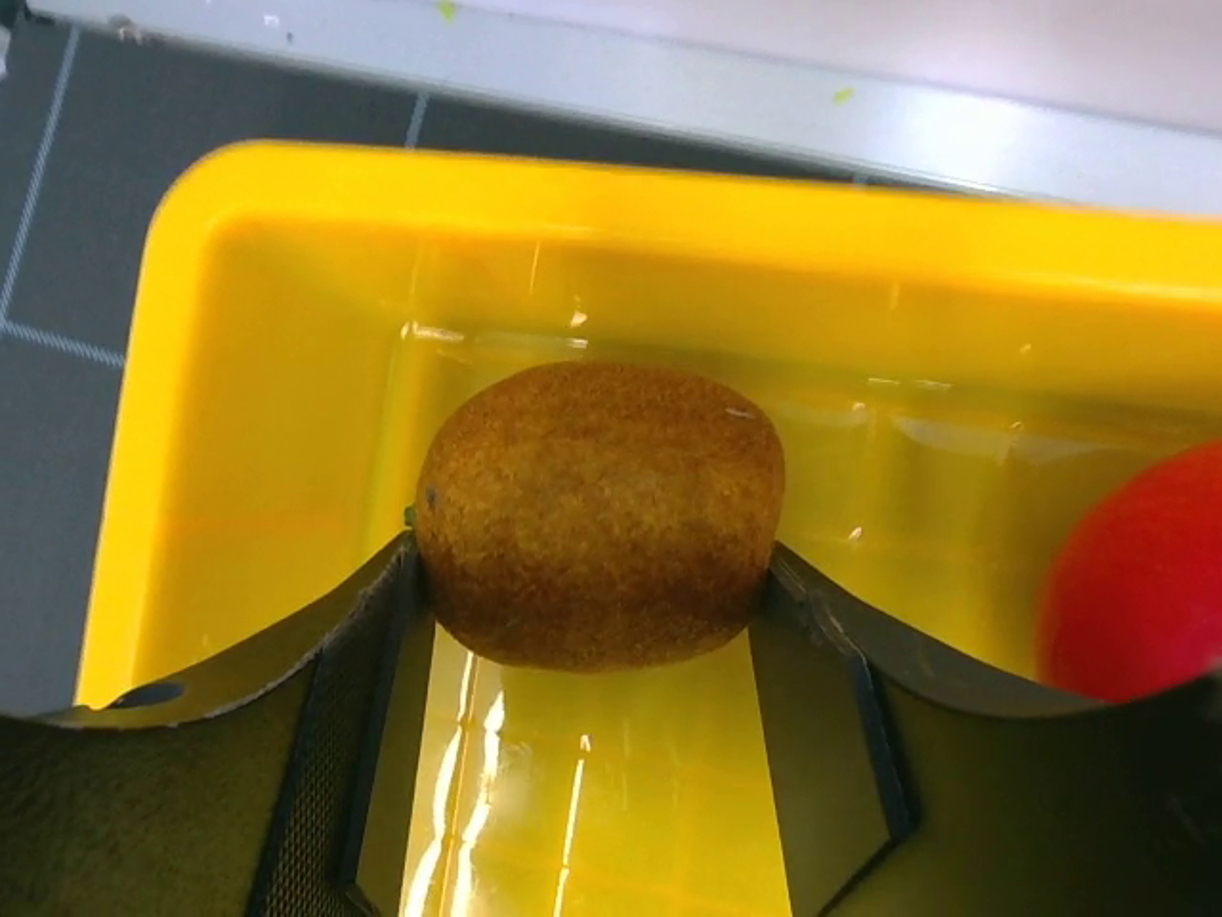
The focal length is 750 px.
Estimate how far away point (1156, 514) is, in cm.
10.5
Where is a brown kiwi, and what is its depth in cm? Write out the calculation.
Pixel: (600, 497)
Edge pixels: (417, 501), (775, 532)
Apparent size = sqrt((775 - 417)^2 + (532 - 501)^2) = 359 px
True size ≈ 5.7 cm
Depth = focal length * true size / apparent size = 750 * 5.7 / 359 = 11.9 cm
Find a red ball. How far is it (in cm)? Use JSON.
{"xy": [1131, 616], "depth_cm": 9.9}
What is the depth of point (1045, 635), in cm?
11.7
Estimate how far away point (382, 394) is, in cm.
16.4
